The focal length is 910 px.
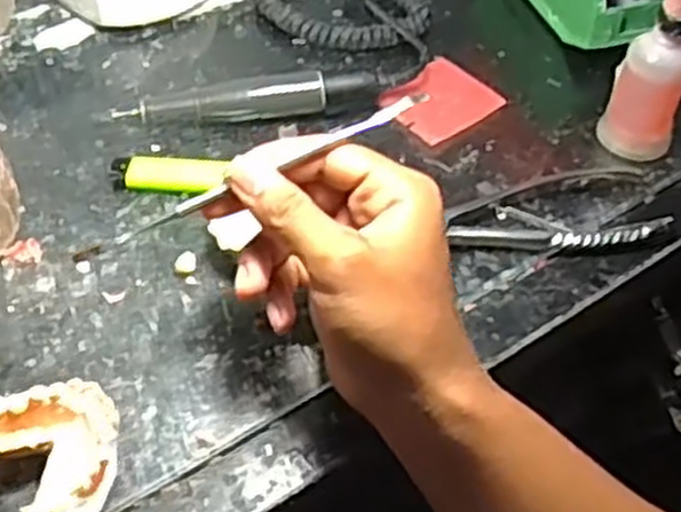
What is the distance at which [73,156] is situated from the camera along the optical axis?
0.536 metres

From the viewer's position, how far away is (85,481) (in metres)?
0.371

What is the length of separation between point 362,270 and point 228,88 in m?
0.243

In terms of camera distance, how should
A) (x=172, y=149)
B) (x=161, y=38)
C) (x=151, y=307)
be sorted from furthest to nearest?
(x=161, y=38)
(x=172, y=149)
(x=151, y=307)

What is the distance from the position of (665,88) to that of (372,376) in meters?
0.268

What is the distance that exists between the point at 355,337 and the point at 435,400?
43 mm

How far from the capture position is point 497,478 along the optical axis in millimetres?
387

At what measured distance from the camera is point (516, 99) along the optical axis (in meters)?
0.591

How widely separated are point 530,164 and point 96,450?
304 millimetres

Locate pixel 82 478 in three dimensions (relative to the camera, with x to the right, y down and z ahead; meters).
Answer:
(-0.102, 0.087, 0.371)

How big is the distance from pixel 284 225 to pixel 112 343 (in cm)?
12.7

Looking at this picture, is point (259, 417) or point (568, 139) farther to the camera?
point (568, 139)

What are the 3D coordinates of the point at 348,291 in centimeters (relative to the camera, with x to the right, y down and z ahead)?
(0.3, 1.3, 36.7)

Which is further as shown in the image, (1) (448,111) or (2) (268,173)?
(1) (448,111)

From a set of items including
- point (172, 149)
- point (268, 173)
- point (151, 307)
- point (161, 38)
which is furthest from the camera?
point (161, 38)

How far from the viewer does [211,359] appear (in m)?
0.449

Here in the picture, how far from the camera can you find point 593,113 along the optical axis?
1.900 ft

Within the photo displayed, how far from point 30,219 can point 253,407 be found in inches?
6.75

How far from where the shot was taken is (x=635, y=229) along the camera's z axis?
51.0 centimetres

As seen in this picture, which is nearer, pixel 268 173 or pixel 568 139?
pixel 268 173

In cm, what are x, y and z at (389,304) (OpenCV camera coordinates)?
(2.0, 1.8, 37.1)

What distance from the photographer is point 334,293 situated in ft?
1.213

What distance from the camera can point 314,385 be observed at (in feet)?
1.463
